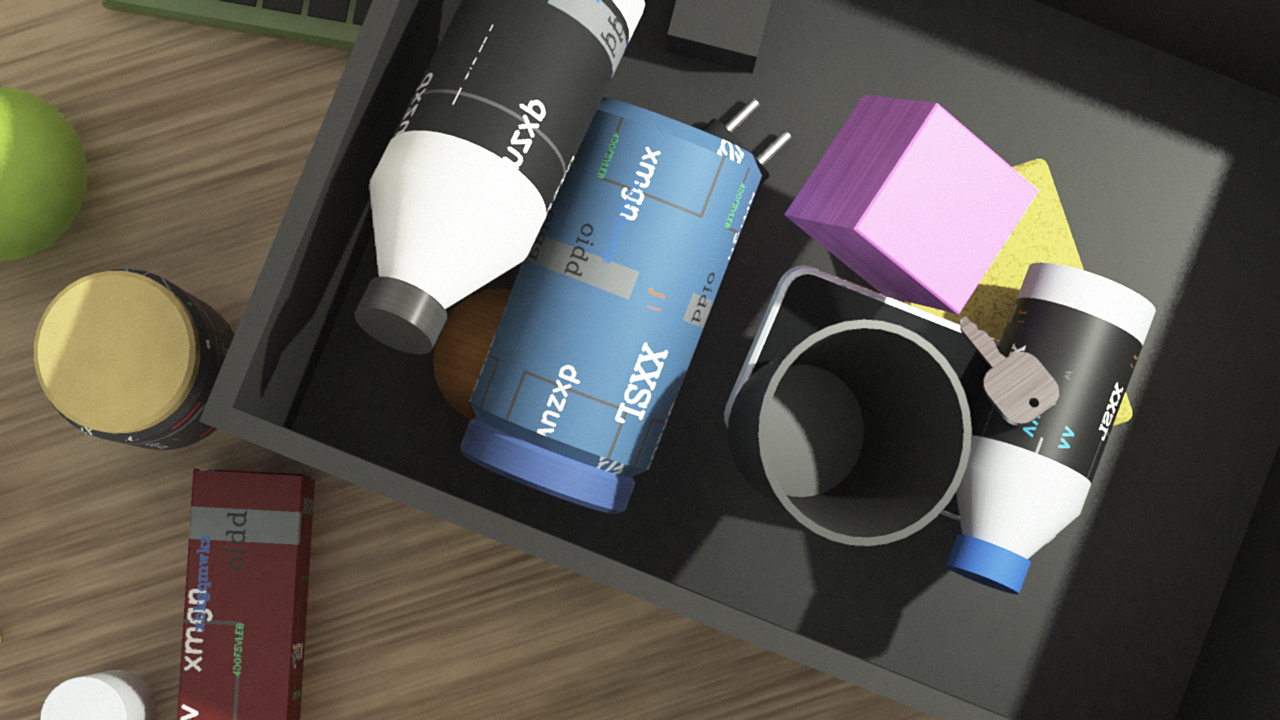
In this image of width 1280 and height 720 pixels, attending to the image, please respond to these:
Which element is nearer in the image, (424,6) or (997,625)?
(424,6)

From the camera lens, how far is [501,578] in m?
1.114

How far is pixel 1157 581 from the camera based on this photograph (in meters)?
1.112

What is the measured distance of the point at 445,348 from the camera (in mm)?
1069

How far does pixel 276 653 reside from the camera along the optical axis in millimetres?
1071

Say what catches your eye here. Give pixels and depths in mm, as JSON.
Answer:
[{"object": "key", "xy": [1012, 379], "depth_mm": 1021}, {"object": "cup", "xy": [854, 432], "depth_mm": 1043}]

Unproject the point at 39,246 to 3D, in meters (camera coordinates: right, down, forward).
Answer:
(-0.242, -0.046, 1.087)

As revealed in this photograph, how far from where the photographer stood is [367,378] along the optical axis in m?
1.117

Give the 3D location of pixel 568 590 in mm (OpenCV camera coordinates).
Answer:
(-30, 95, 1114)

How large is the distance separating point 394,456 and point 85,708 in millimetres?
164

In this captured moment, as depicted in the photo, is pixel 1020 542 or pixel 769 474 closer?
pixel 769 474

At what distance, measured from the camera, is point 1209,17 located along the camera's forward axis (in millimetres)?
1051

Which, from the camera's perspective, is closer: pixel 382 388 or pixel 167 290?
pixel 167 290

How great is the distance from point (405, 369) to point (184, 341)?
0.134 meters

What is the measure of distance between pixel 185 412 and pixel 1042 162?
14.08 inches

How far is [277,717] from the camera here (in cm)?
106.9

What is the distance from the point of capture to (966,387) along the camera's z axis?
41.78 inches

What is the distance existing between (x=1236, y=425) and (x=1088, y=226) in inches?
4.04
